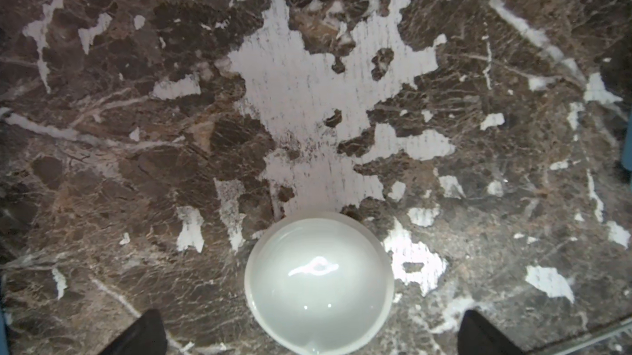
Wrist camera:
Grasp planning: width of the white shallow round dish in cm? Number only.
6.5
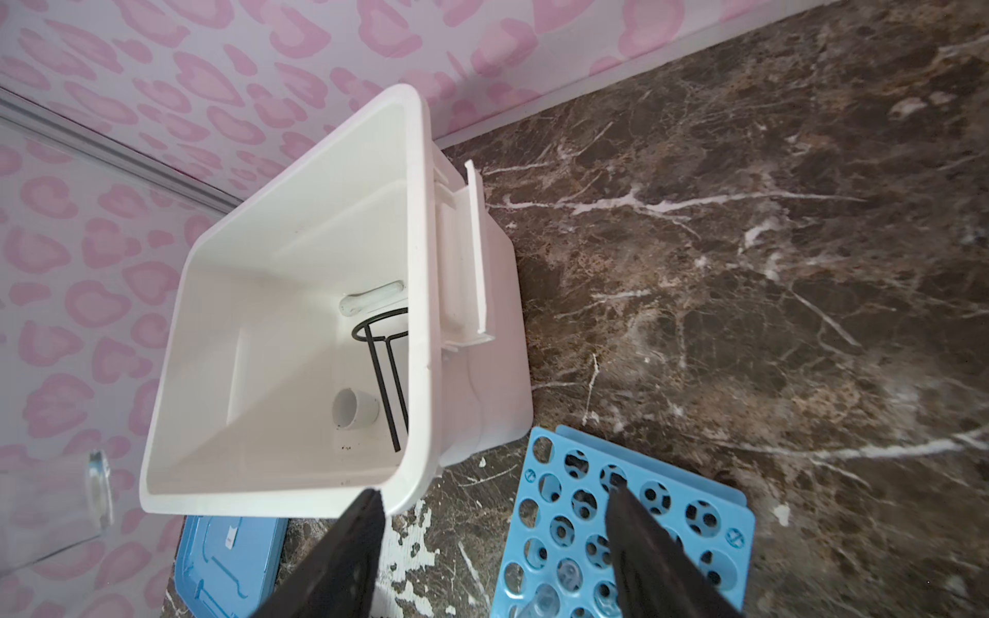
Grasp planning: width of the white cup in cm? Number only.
4.9
